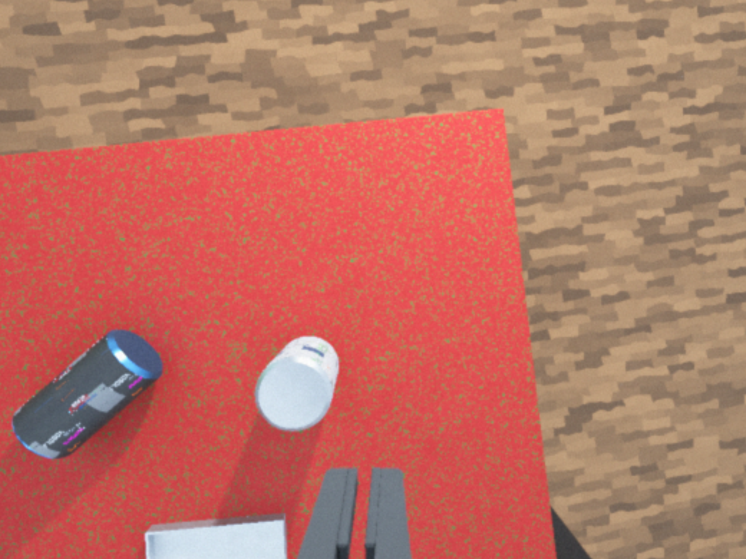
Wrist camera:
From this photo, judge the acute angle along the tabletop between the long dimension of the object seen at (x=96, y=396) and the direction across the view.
Approx. 42 deg.
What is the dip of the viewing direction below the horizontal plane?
Approx. 88 deg.
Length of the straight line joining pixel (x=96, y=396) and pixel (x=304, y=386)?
Approx. 21 cm.
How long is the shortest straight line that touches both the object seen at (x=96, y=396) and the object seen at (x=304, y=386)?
Approx. 11 cm.
